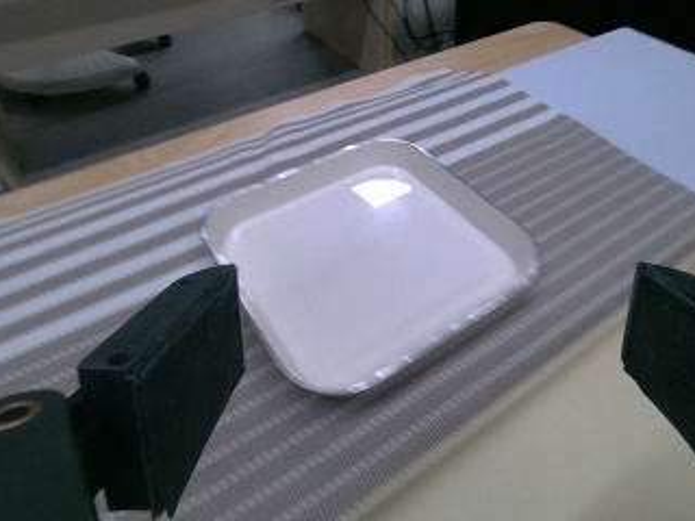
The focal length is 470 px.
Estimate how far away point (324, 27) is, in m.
1.817
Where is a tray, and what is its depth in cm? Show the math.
Location: (376, 255)
Edge pixels: (253, 319), (469, 189)
Span in the image = sqrt((469 - 253)**2 + (319 - 189)**2) = 252 px
Physical span ~ 15.0 cm
Distance = focal length * physical span / span in the image = 470 * 15.0 / 252 = 28.0 cm
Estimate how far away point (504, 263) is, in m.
0.265
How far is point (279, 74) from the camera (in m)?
1.704
